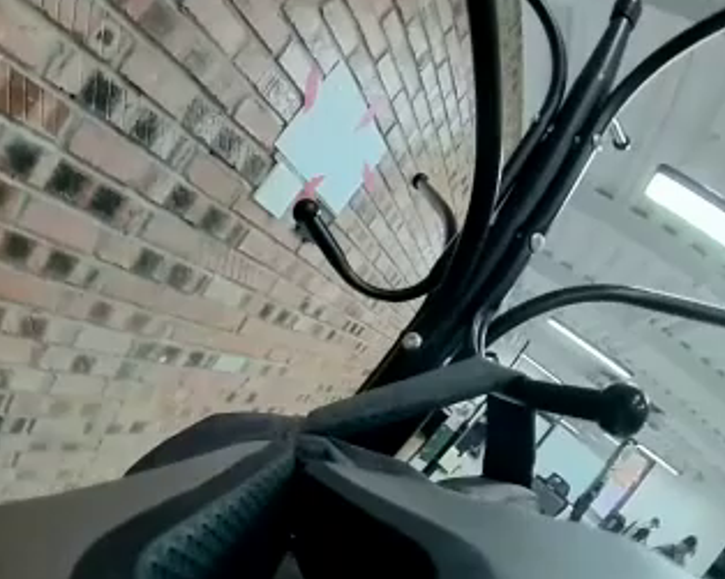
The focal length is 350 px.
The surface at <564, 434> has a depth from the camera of 4.6 m.
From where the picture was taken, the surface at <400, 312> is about 1.7 m away.
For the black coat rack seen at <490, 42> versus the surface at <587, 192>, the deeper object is the surface at <587, 192>.
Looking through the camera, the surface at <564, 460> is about 4.6 m away.
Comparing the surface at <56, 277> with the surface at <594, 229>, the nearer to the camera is the surface at <56, 277>.
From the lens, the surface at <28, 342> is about 0.4 m away.
